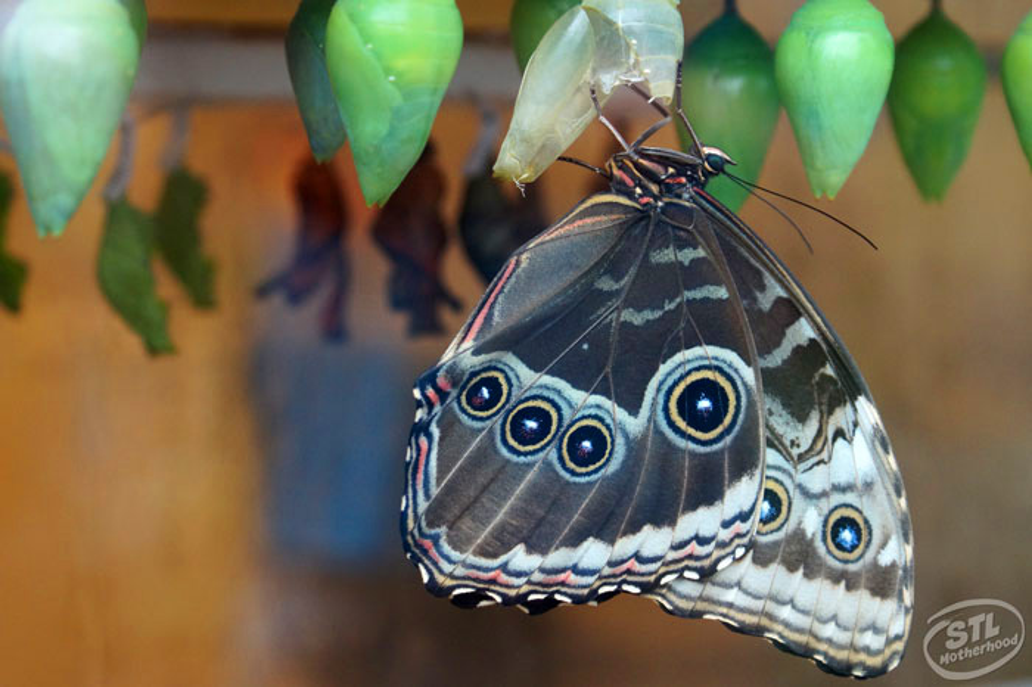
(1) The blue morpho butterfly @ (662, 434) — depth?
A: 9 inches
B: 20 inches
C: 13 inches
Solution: A: 9 inches
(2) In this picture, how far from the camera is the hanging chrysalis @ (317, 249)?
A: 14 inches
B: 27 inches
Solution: A: 14 inches
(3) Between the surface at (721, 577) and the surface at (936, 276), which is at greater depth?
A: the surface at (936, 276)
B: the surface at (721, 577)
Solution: A: the surface at (936, 276)
